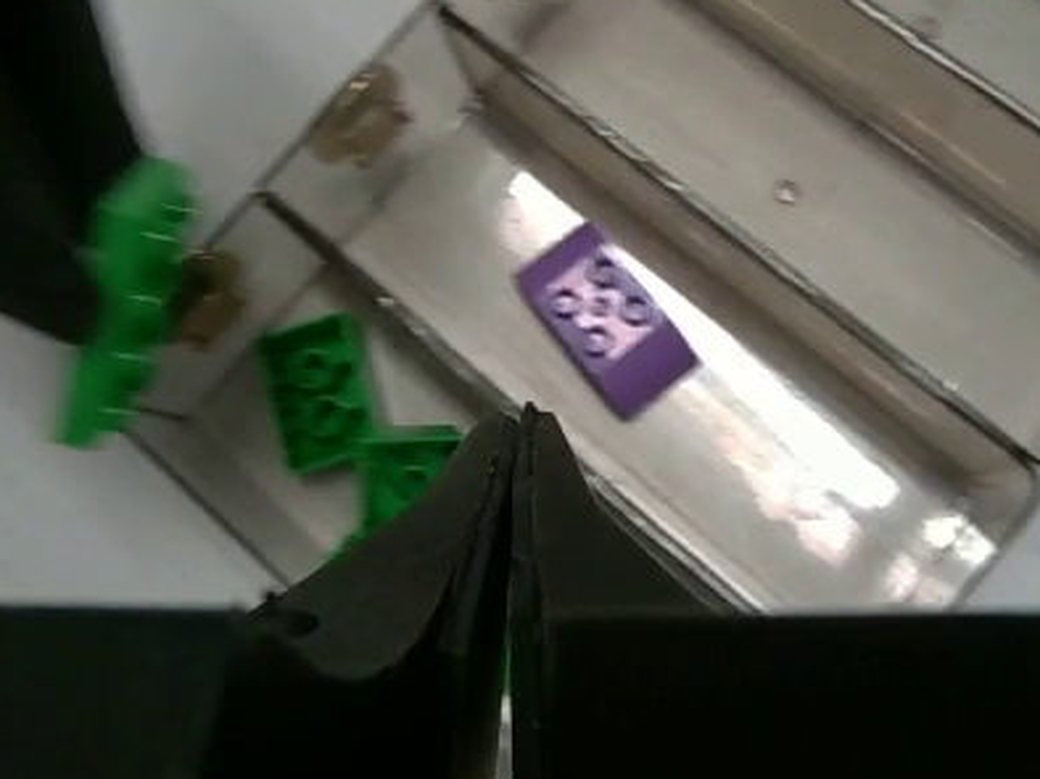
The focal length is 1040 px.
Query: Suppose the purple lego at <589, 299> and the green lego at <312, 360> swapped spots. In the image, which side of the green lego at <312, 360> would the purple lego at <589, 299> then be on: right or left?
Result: left
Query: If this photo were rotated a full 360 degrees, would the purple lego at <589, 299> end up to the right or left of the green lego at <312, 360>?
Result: right
